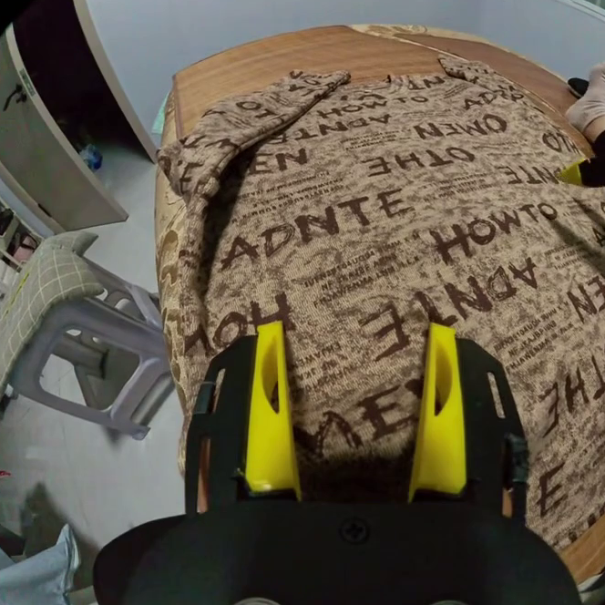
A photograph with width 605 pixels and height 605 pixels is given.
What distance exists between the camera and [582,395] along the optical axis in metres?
0.123

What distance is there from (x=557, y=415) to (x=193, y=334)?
313 millimetres

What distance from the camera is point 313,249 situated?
0.783 ft

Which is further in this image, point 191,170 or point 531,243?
point 191,170

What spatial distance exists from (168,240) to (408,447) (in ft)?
1.063

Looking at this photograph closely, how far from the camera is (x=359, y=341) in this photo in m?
0.191

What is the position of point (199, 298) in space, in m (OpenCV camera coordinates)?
(-0.095, -0.005, 0.229)

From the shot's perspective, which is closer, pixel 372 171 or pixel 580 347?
pixel 580 347

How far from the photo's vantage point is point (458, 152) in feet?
0.899

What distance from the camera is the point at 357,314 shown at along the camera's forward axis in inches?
7.93

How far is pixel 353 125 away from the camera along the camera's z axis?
0.334 meters

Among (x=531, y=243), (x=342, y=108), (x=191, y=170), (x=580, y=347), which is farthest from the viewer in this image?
(x=342, y=108)

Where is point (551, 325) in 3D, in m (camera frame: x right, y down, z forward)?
(0.225, 0.015, 0.160)

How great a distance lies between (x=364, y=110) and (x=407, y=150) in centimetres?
14.1

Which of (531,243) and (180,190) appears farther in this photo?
(180,190)

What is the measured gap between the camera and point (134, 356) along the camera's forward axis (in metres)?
0.645

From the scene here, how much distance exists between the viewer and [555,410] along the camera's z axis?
0.417ft

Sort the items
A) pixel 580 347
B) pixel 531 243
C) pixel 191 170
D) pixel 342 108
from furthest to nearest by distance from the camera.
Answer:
pixel 342 108, pixel 191 170, pixel 531 243, pixel 580 347

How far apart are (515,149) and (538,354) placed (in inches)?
13.21

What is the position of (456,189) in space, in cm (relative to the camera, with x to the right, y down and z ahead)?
(16.8, -13.6, 24.5)

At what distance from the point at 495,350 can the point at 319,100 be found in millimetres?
482

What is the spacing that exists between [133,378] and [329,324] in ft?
2.395

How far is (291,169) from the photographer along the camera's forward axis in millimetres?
297
